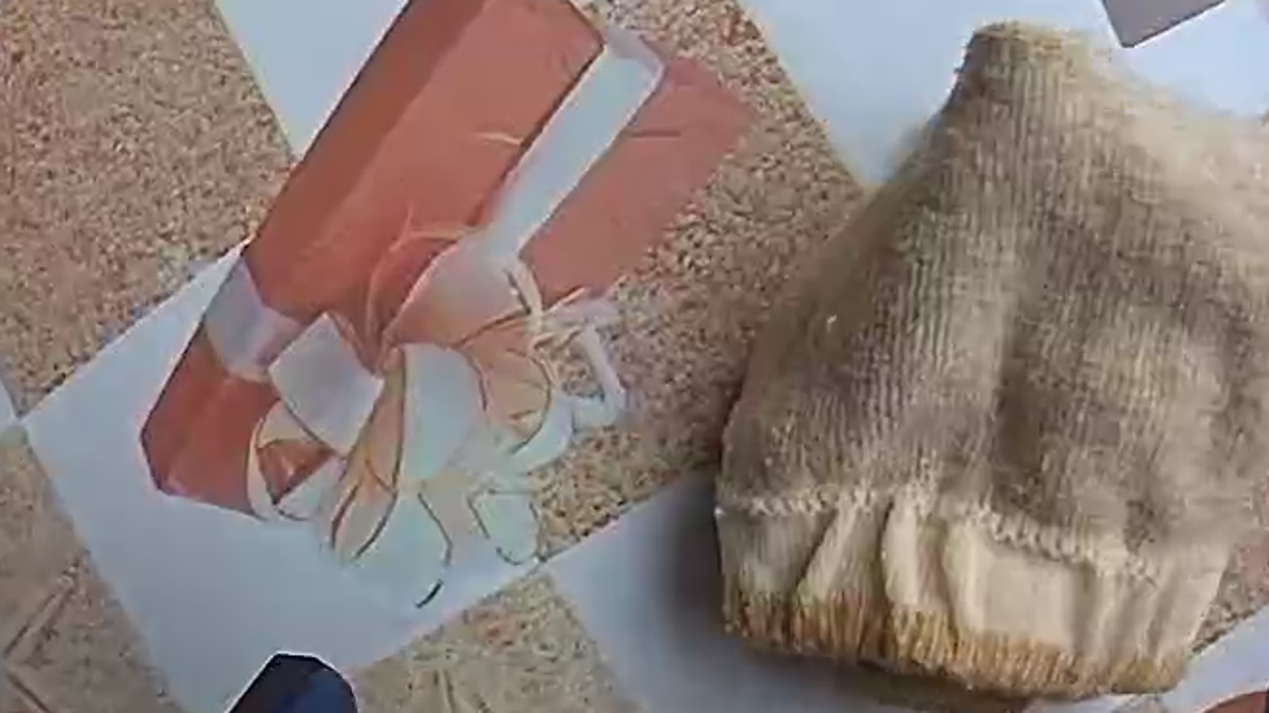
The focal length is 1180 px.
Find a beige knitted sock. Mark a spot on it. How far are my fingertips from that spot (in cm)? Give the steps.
Where the fingertips would meet: pixel (803, 653), depth ≈ 13.1 cm
Beige knitted sock: pixel (1000, 433), depth ≈ 12.7 cm
Ahead = object depth - fingertip depth = 12.7 - 13.1 = -0.4 cm
Right of the fingertips ≈ 2.1 cm
Down from the fingertips ≈ -2.5 cm
Straight-line distance = √(ahead² + right² + down²) = √((-0.4)² + 2.1² + (-2.5)²) = 3.3 cm
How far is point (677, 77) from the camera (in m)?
0.162
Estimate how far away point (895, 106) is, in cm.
16.3
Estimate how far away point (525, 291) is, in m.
0.163
